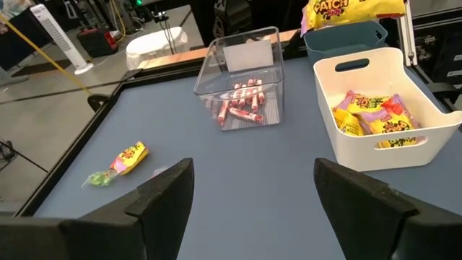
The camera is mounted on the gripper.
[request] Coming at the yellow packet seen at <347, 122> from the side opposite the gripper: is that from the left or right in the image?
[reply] right
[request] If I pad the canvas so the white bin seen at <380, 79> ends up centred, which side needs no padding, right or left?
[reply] left
